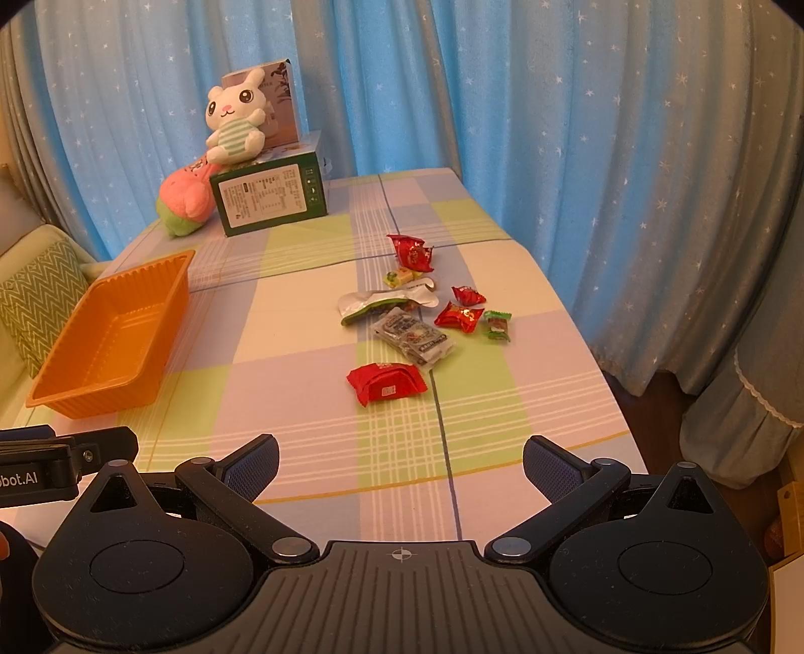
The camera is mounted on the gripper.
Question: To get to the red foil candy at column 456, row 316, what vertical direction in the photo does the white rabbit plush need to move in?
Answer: Down.

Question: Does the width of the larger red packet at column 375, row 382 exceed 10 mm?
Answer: Yes.

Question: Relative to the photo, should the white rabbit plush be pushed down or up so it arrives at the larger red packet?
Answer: Down.

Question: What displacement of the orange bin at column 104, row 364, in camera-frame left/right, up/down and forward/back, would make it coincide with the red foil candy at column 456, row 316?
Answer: 484 mm right, 56 mm up, 22 mm back.

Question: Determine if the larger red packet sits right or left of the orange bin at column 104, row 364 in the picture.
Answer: Right.

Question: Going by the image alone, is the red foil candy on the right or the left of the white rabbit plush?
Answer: Right.

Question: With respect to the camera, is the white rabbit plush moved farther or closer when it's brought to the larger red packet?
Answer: Closer.

